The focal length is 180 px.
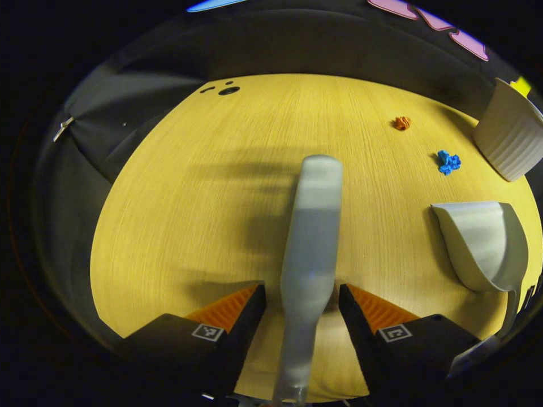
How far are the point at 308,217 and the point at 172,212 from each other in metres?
0.161

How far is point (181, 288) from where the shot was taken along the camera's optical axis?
0.150 metres

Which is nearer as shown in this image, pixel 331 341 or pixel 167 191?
pixel 331 341

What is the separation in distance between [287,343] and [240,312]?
0.137 ft

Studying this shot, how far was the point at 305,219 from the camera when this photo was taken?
0.125m

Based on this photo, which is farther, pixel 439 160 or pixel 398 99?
pixel 398 99

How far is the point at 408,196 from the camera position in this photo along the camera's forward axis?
169 millimetres

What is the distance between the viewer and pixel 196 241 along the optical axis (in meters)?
0.173

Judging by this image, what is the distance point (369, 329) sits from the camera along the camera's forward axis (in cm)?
6.1

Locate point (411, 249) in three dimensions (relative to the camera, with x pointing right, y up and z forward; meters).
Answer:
(0.141, -0.054, 0.139)

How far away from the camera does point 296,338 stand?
0.285 ft

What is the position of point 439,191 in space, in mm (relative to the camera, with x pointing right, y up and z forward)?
(223, 21, 164)

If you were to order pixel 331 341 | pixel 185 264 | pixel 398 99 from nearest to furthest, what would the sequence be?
pixel 331 341, pixel 185 264, pixel 398 99

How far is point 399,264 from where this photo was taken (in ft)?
0.441

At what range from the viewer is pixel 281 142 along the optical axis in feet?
0.757

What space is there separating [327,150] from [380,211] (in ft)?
0.361

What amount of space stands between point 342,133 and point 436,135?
0.225 m

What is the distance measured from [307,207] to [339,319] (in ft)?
0.381

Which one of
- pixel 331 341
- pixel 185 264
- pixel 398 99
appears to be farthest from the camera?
pixel 398 99

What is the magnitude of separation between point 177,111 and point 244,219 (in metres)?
0.371

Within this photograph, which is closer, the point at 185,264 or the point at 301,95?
the point at 185,264

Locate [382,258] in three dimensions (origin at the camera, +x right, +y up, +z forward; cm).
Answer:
(10.4, -6.1, 14.1)

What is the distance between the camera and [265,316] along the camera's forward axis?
13.0 centimetres
